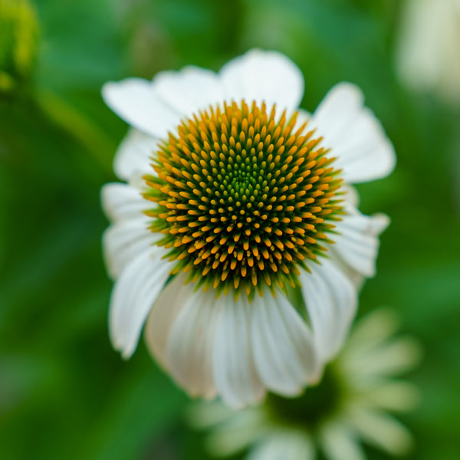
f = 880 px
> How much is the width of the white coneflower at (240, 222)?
64 millimetres.
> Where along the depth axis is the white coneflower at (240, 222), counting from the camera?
154 millimetres.
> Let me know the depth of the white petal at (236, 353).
156 millimetres.
